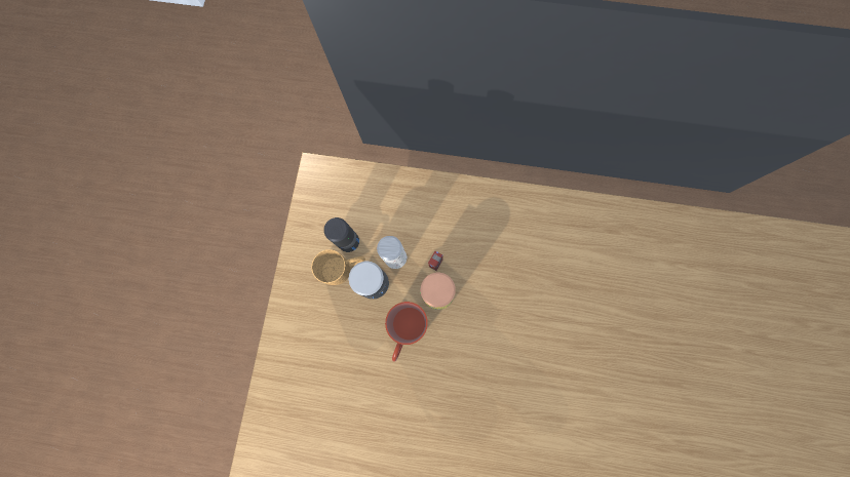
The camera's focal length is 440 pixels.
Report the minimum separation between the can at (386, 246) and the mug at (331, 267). 4.0 centimeters
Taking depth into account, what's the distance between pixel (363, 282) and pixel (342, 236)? 10.8 centimeters
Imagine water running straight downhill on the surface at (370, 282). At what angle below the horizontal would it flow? 0°
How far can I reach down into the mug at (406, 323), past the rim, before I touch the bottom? 7.9 centimeters
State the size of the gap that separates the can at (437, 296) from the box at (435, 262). 1.7 centimeters
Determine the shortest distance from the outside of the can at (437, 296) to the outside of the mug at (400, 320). 1.4 centimeters
